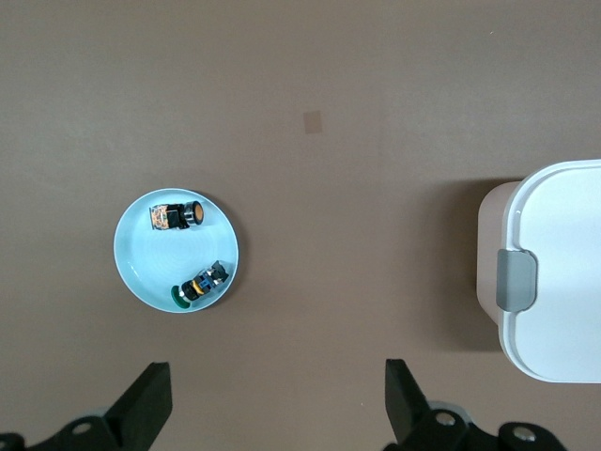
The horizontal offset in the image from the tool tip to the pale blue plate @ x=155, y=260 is 21.3cm to the left.
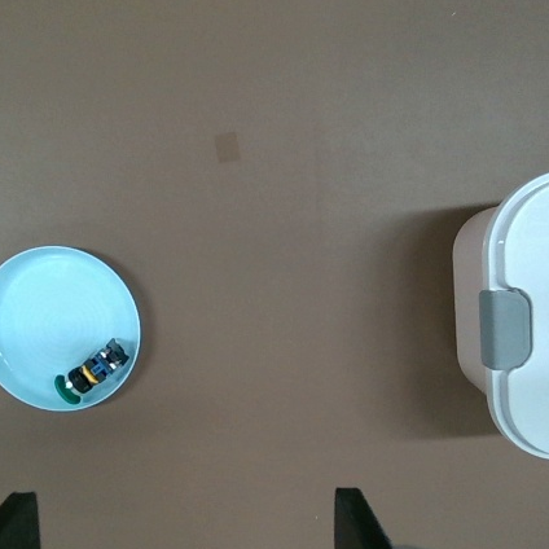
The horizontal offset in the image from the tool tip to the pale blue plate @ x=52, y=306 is 18.0cm to the left.
